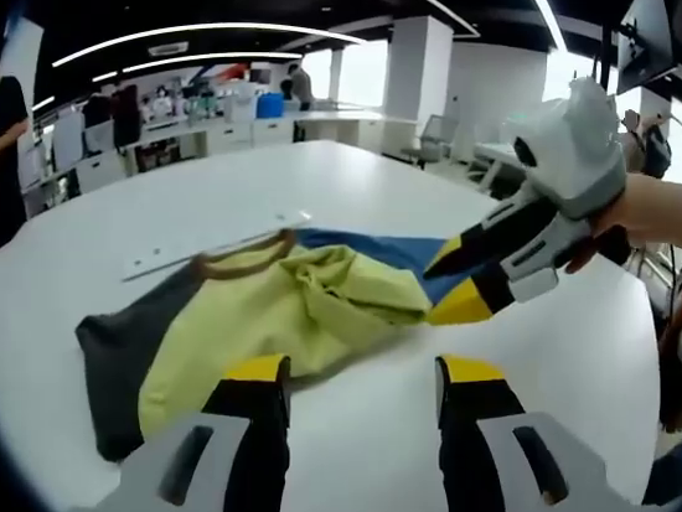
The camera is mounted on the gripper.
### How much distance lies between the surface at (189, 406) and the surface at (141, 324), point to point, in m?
0.11m

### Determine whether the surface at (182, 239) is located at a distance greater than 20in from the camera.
no

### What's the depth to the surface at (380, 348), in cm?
21cm

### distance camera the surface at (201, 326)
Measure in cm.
21cm

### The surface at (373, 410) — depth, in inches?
6in

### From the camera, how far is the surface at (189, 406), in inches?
5in

